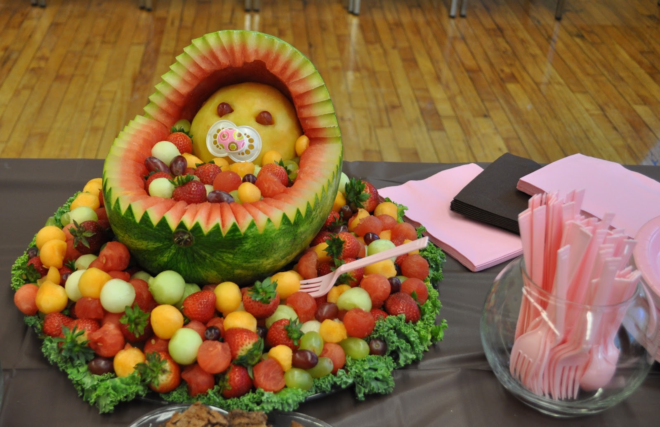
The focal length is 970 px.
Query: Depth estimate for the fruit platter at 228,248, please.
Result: 0.988 meters.
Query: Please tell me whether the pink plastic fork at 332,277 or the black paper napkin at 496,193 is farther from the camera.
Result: The black paper napkin.
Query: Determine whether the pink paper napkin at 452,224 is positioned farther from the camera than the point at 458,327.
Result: Yes.
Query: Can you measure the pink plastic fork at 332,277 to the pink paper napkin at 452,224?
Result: 0.224 meters.
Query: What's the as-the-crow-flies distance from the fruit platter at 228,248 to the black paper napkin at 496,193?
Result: 0.370 meters.
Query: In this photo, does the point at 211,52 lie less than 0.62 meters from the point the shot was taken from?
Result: No.
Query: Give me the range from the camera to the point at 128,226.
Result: 0.992 meters.
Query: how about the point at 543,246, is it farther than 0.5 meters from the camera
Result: Yes.
